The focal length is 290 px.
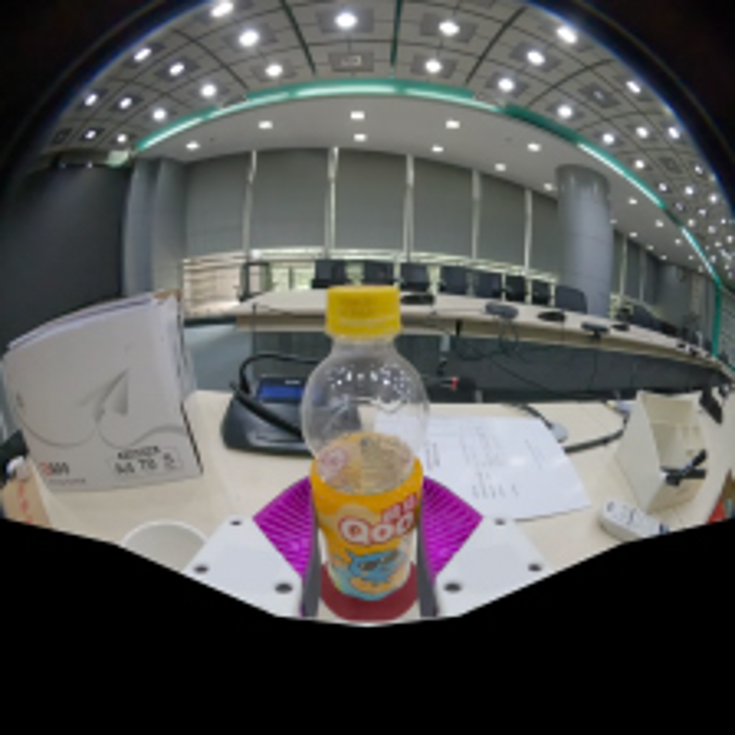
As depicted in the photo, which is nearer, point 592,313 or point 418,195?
point 592,313

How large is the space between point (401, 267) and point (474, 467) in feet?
15.674

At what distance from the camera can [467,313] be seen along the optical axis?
1.513 metres

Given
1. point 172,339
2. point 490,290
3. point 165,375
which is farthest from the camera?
point 490,290

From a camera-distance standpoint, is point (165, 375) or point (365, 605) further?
point (165, 375)

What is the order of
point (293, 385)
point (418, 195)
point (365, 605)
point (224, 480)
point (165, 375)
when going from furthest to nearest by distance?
point (418, 195) → point (293, 385) → point (224, 480) → point (165, 375) → point (365, 605)

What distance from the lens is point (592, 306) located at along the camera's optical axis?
10.530 ft

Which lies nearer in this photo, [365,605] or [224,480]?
[365,605]

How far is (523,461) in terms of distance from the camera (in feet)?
1.114

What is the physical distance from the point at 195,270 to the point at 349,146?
3.460 meters

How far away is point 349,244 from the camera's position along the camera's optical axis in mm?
4633

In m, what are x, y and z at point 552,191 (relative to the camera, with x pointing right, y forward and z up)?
(3.945, 4.234, 3.724)

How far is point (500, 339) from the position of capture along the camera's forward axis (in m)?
1.431

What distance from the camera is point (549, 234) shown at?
5.021m

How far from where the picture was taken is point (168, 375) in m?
0.250

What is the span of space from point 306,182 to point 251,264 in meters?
1.707

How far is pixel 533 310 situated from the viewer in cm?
191.8

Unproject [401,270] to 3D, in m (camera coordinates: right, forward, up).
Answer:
(0.585, 4.740, 1.651)

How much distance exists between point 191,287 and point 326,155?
333.2cm

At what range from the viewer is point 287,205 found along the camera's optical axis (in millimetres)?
4167

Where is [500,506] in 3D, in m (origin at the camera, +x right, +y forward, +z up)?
(0.149, 0.270, -0.158)

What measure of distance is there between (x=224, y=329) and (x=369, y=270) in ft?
8.127

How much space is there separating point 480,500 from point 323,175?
517.6 centimetres
